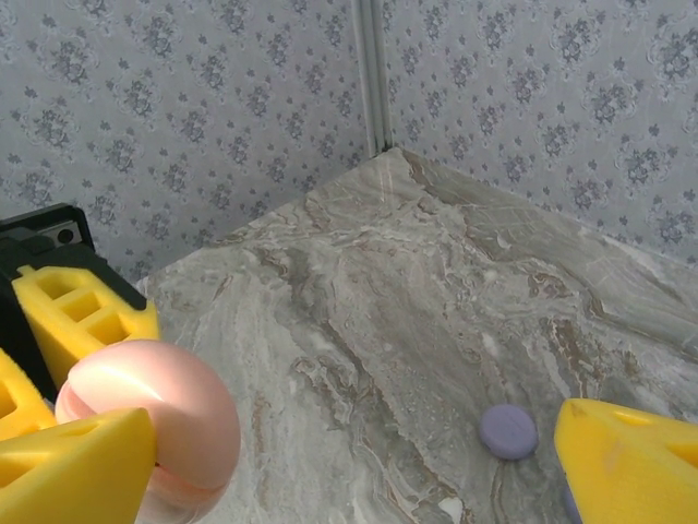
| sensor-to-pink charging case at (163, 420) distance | 0.10 m |
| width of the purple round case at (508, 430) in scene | 0.05 m |
